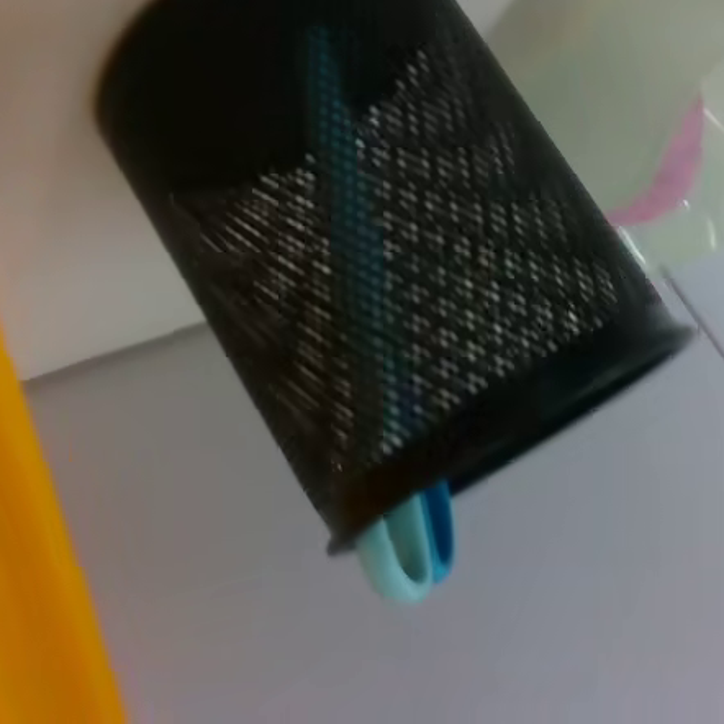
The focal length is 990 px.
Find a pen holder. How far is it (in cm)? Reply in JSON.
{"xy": [385, 280], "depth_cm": 17.3}
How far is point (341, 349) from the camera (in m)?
0.173
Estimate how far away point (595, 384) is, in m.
0.164
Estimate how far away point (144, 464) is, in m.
0.318
